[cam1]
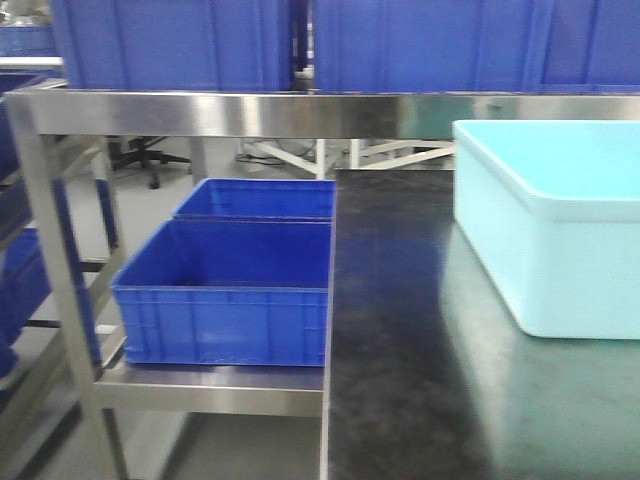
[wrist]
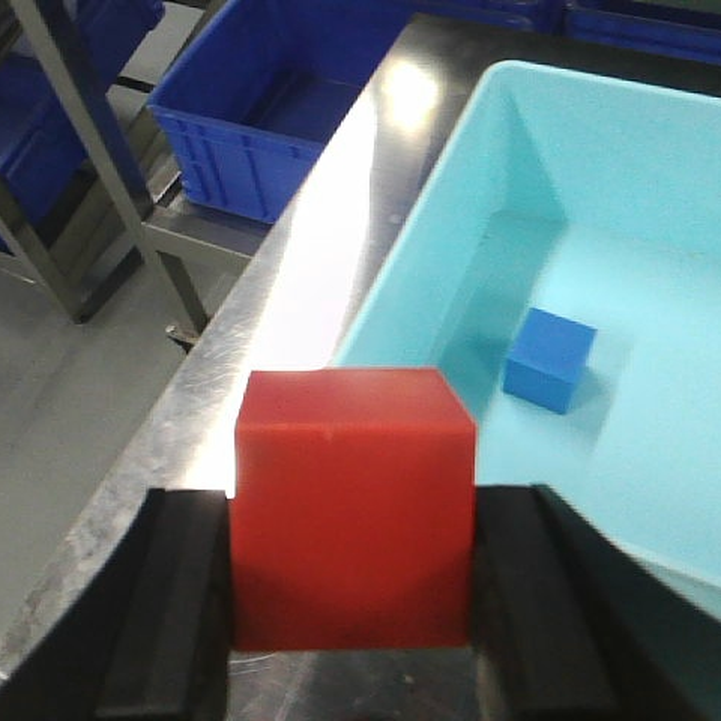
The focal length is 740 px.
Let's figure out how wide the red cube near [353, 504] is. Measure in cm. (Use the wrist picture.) ~3.4 centimeters
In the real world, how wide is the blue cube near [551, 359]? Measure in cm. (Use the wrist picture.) ~3.5 centimeters
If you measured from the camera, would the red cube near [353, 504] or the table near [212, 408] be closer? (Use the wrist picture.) the red cube
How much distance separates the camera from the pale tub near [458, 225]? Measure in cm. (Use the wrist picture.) ~39.9 centimeters
